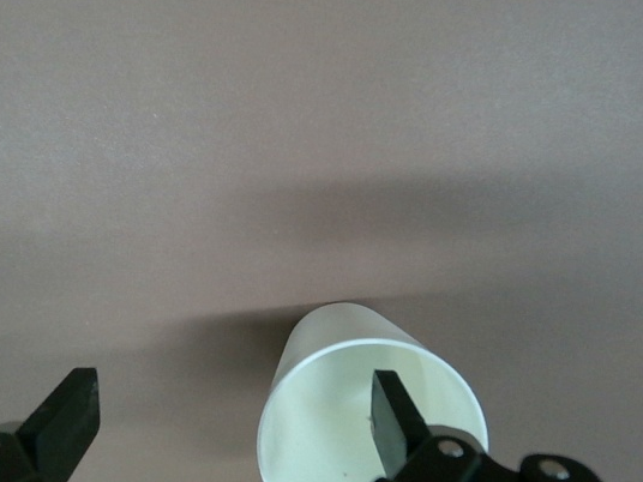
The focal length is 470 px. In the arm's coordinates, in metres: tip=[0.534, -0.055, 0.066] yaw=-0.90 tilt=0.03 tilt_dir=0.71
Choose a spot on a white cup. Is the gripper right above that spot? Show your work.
White cup: at (317, 453)
Where the gripper would land: (244, 333)
Gap right in the image ≈ 0.031 m
Gap up in the image ≈ -0.040 m
Image right, in the arm's axes = (cos(yaw), sin(yaw)) = (cos(-0.90), sin(-0.90)) = (0.622, -0.783)
Image up, in the arm's axes = (-sin(yaw), cos(yaw)) = (0.783, 0.622)
Move = gap right · image right + gap up · image up = 0.031 · (0.622, -0.783) + (-0.040) · (0.783, 0.622) = (-0.012, -0.049) m
Target = tip + move = (0.534, -0.055) + (-0.012, -0.049) = (0.522, -0.104) m
Length of the move = √((-0.012)² + (-0.049)²) = 0.050 m
Lined up (within 0.02 m)? 0.050 ≥ 0.02, so no
